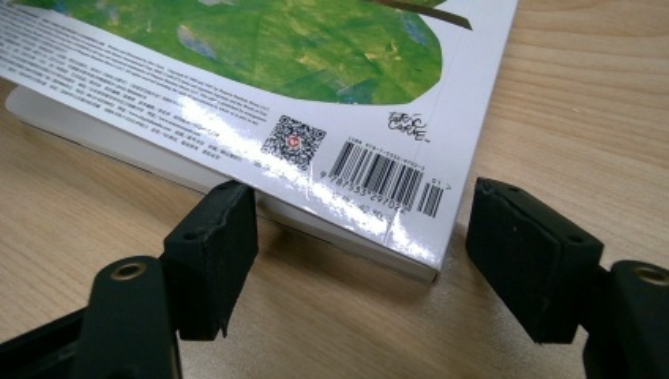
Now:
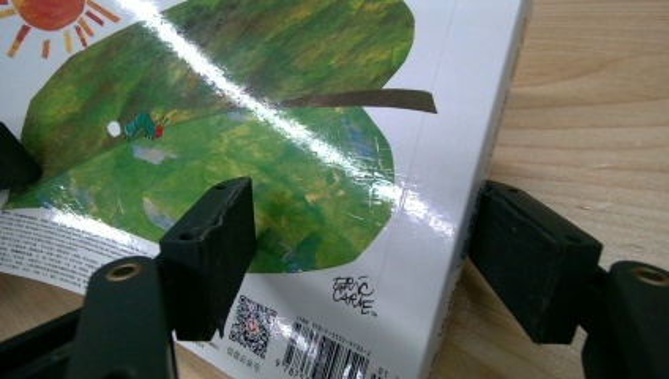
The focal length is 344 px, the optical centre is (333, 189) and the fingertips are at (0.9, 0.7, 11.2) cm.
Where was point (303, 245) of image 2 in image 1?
[360, 86]
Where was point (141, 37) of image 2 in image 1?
out of view
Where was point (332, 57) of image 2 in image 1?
out of view
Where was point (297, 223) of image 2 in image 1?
[355, 70]
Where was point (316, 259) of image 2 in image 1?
[372, 97]
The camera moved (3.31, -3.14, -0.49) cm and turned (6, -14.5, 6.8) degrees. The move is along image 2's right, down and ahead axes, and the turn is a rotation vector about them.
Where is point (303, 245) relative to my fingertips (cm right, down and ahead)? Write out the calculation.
Match in image 1: (360, 86)
Lens distortion: small
Corrected for the turn = (360, 86) rotated by (-6, 14.5, -6.8) degrees = (438, 113)
Parallax in x = 438 − 303 = 135 px
Pixels from centre = 438 − 333 = 105 px
Depth = (focal length × move right − pixels from centre × move ahead) ÷ parallax = (344 × 3.31 − 105 × (-0.49)) ÷ 135 = (1138.64 − (-51.45)) ÷ 135 = 1190.09 ÷ 135 = 8.8 cm
Right of the camera = (x − centre x) × depth ÷ focal length = (303 − 333) × 8.8 ÷ 344 = -0.8 cm
Down from the camera = (y − centre y) × depth ÷ focal length = (245 − 189) × 8.8 ÷ 344 = 1.4 cm
Offset = (right, down, depth) − fingertips = (-0.8, 1.4, 8.8) − (0.9, 0.7, 11.2) = (-1.7, 0.7, -2.4) cm
Between the fingers? maybe
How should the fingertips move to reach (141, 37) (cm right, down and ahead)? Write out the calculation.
Match in image 1: out of view, so can't triangulate
Depth ≈ 11.2 cm
Right of the camera = (x − centre x) × depth ÷ focal length = (141 − 333) × 11.2 ÷ 344 = -6.3 cm
Down from the camera = (y − centre y) × depth ÷ focal length = (37 − 189) × 11.2 ÷ 344 = -4.9 cm
Offset = (right, down, depth) − fingertips = (-6.3, -4.9, 11.2) − (0.9, 0.7, 11.2) = (-7.2, -5.6, 0.0) cm
Between the fingers? no
